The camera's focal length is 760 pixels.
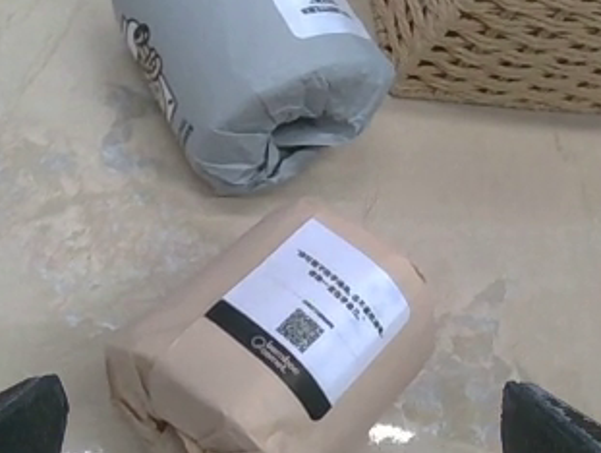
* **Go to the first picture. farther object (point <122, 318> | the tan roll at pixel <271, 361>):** point <122, 318>
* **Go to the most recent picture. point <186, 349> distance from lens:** 28.3 centimeters
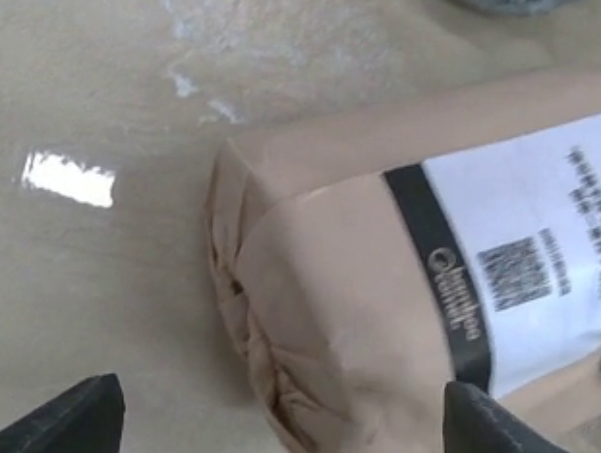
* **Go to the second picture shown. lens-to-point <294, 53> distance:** 26.8 centimeters
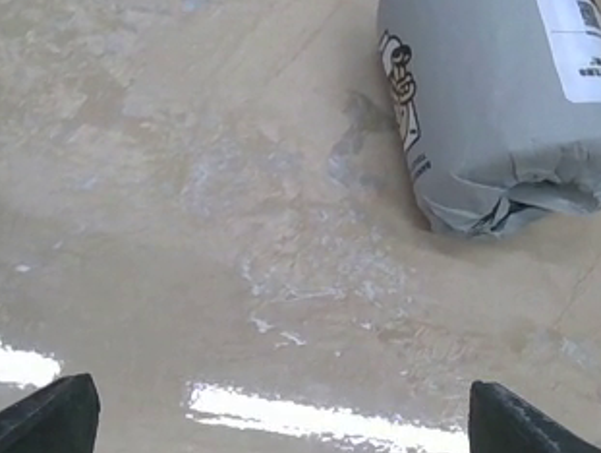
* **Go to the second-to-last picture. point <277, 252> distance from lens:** 17.4 centimeters
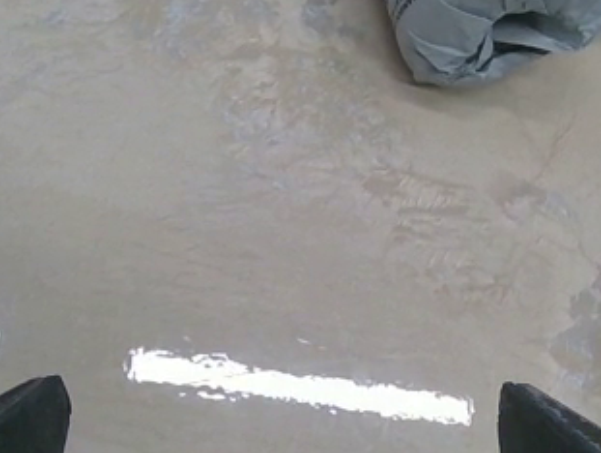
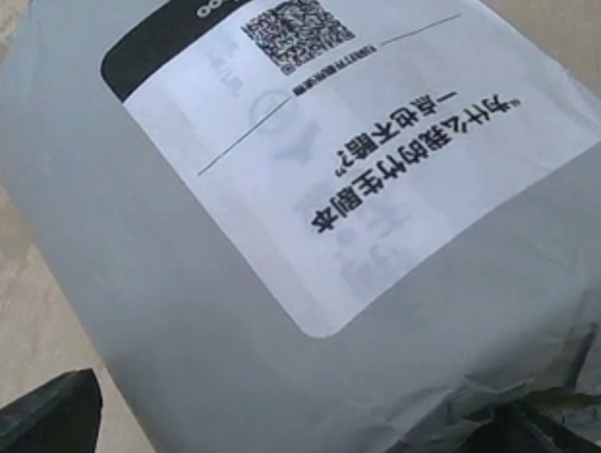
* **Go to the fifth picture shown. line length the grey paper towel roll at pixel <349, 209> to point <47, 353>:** 17.1 centimeters
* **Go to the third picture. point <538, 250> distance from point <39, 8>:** 29.5 centimeters
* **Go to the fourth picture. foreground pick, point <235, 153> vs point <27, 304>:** point <27, 304>
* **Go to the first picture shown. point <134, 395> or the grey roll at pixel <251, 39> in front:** point <134, 395>
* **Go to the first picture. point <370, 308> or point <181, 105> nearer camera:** point <370, 308>
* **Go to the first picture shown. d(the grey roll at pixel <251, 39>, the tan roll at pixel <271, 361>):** 15.8 centimeters
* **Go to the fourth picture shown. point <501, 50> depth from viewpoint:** 38.3 centimeters
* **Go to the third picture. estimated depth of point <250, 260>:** 37.8 centimeters
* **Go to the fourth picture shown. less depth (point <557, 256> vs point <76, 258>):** point <76, 258>
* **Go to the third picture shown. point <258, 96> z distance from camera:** 40.7 centimeters
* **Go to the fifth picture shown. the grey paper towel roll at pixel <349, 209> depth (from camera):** 10.8 centimeters
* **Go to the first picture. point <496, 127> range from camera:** 52.6 centimeters
